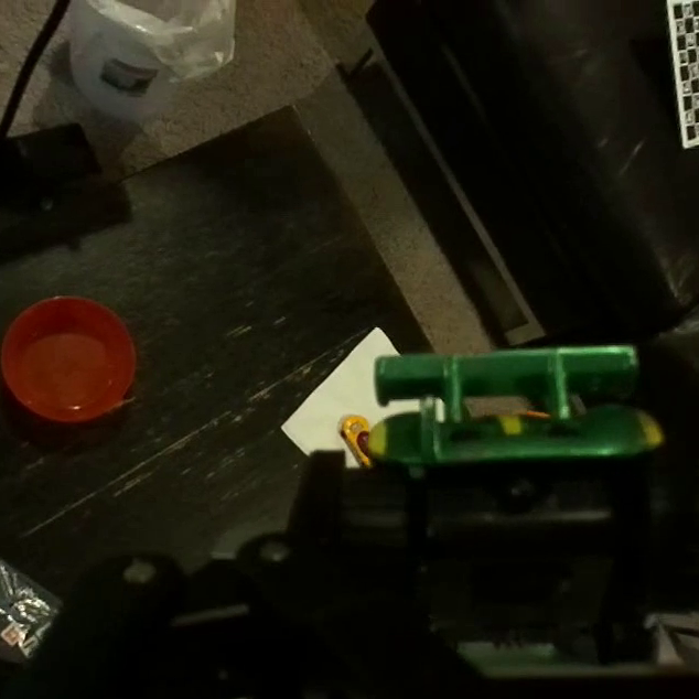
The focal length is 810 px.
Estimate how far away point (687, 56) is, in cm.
112.9
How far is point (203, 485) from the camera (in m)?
0.85
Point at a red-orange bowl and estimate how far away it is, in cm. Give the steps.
Location: (67, 359)
Edges: (68, 296), (68, 425)
Apparent size = 425 - 296 = 129 px
True size: about 12.7 cm
Distance from the camera = focal length * true size / apparent size = 810 * 12.7 / 129 = 79.7 cm
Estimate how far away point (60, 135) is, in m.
1.14
